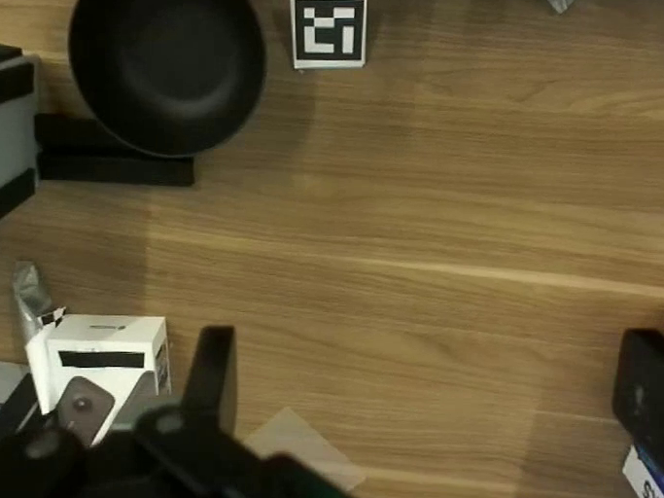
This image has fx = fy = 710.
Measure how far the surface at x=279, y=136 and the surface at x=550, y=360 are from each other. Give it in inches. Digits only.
14.8

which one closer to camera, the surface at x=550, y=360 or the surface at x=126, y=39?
surface at x=126, y=39

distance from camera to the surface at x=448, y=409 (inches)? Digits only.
31.8

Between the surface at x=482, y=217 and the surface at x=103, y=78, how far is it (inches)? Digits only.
15.1

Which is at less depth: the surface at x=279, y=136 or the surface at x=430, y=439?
surface at x=279, y=136

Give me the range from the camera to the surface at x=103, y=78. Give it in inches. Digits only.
24.8

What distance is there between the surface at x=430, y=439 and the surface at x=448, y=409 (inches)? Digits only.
1.8

